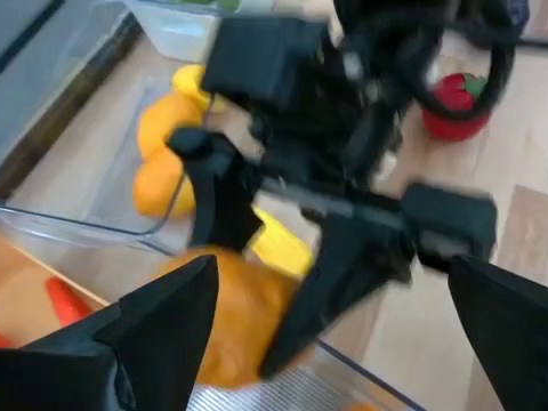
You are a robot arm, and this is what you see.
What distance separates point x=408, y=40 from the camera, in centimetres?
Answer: 18 cm from the camera.
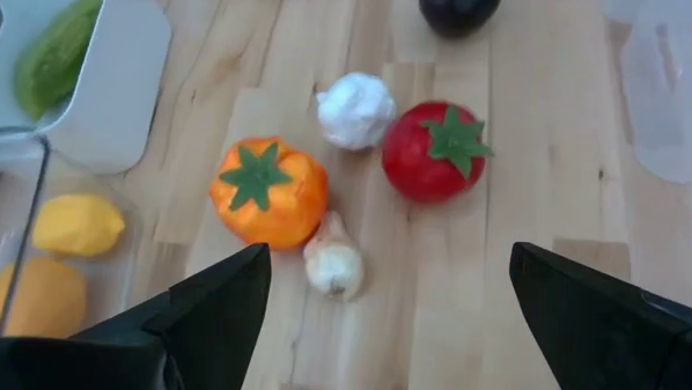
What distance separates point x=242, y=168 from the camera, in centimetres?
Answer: 24 cm from the camera.
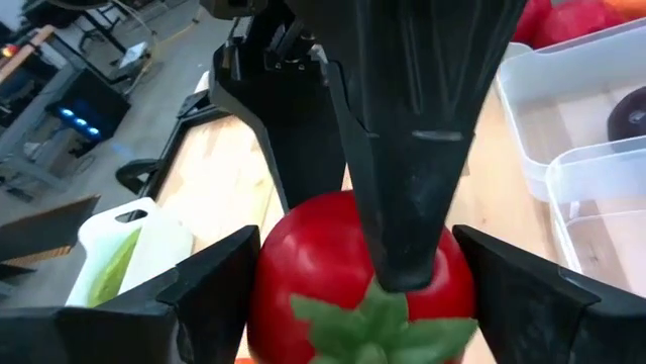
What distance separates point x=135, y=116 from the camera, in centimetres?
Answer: 319 cm from the camera.
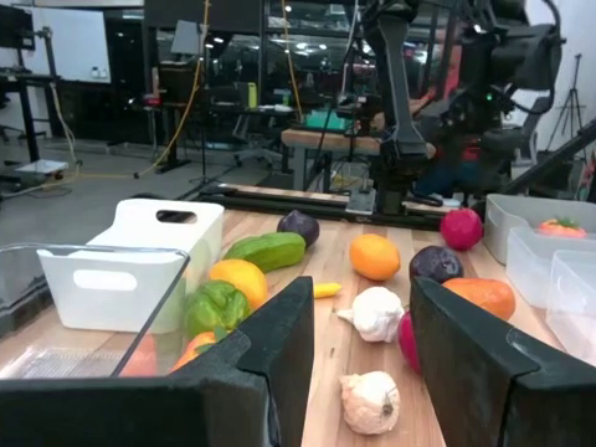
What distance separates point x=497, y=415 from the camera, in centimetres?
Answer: 6 cm from the camera.
